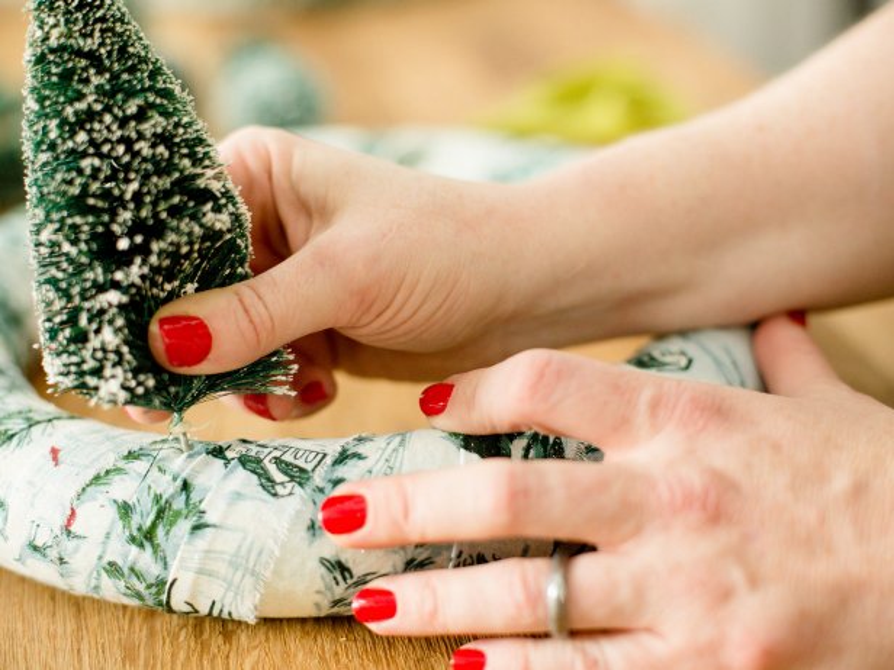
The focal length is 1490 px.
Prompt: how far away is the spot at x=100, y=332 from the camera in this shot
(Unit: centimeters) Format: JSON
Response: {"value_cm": 32}

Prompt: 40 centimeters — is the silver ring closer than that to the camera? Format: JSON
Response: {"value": true}

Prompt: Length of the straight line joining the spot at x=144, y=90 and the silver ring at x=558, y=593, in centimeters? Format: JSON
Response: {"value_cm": 14}

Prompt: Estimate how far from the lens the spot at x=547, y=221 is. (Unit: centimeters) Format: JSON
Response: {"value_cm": 41}

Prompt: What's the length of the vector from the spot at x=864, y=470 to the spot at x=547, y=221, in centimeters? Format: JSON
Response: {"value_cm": 12}

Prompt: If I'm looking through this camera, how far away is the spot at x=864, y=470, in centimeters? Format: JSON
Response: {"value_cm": 34}

